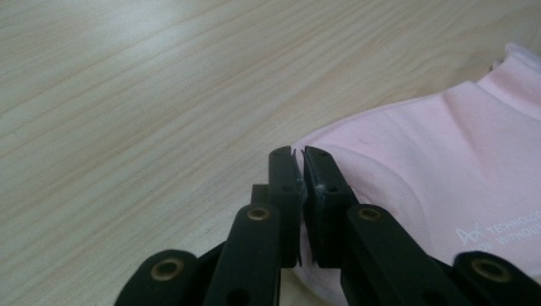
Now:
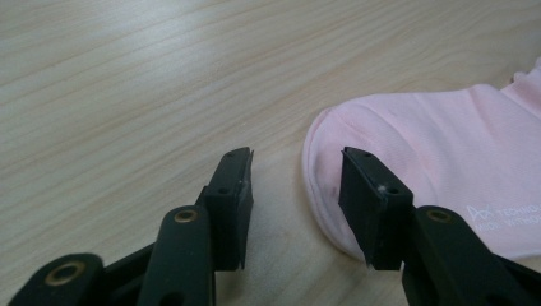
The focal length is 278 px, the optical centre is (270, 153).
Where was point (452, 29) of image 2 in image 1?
[432, 29]
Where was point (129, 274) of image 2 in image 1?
on the gripper
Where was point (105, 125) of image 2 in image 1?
[62, 182]
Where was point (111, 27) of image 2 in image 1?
[64, 65]
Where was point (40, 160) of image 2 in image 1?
out of view
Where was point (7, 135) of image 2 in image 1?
out of view
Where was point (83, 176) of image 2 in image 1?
[41, 244]
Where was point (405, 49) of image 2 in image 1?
[382, 57]
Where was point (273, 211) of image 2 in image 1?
hidden
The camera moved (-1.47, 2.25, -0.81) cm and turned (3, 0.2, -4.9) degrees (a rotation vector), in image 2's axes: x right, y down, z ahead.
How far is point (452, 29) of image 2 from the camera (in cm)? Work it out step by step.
Match in image 1: (432, 29)
Lens distortion: small
Without the rotation = (432, 29) rotated by (-3, -0.2, 4.9) degrees = (437, 60)
Parallax in y = 60 − 29 = 31 px
Pixels from centre = 60 − 153 = -93 px
Depth = (focal length × move down − pixels from centre × move ahead) ÷ parallax = (278 × 2.25 − (-93) × (-0.81)) ÷ 31 = (625.5 − 75.33) ÷ 31 = 550.17 ÷ 31 = 17.7 cm
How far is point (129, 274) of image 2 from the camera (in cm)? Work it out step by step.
Match in image 1: it moves with the camera, so can't triangulate
Depth ≈ 6.4 cm
